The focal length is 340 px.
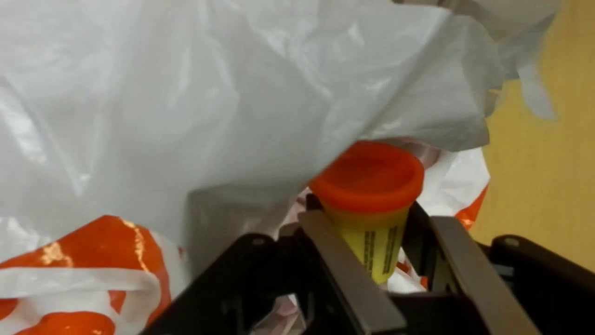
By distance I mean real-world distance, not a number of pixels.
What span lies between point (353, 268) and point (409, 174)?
0.05 metres

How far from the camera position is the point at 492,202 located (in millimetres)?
282

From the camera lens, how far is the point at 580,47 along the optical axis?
219mm

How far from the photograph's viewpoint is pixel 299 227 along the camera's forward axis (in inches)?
5.04

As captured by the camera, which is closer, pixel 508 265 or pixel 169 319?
pixel 169 319

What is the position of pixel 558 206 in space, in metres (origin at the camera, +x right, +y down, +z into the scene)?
(0.229, 0.033, 0.302)

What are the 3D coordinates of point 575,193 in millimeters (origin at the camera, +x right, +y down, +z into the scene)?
(240, 21, 297)

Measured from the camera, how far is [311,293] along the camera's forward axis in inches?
4.20

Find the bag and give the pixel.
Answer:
(162, 107)

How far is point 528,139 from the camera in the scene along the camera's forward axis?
0.25m

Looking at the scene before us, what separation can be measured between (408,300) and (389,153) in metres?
0.07

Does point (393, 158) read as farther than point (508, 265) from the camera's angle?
Yes

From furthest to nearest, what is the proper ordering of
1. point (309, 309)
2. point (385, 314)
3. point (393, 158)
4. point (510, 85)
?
point (510, 85) → point (393, 158) → point (309, 309) → point (385, 314)

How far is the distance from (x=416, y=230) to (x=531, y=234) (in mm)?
240

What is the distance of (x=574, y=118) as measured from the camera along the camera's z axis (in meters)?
0.25

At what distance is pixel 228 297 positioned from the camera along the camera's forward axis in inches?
3.53

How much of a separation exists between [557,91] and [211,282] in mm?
260

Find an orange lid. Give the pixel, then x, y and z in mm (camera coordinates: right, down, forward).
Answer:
[373,180], at (29, 4, 133)

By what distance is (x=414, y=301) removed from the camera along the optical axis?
9.2 centimetres
